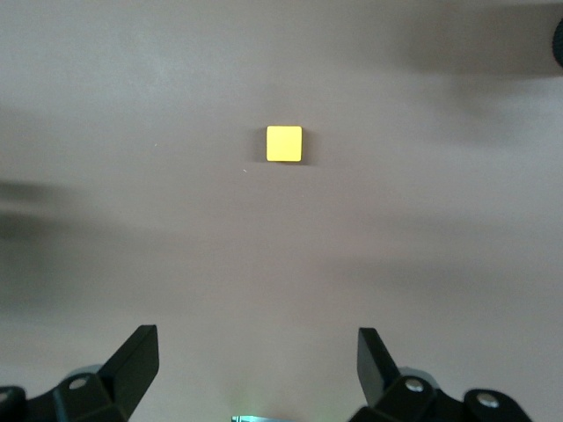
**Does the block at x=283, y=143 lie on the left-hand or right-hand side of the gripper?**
Right.

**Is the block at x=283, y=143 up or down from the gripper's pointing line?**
Up.

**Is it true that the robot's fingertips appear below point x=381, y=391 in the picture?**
No.

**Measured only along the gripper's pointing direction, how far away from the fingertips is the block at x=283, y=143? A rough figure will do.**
~13 inches.

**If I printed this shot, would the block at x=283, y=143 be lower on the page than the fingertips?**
No.

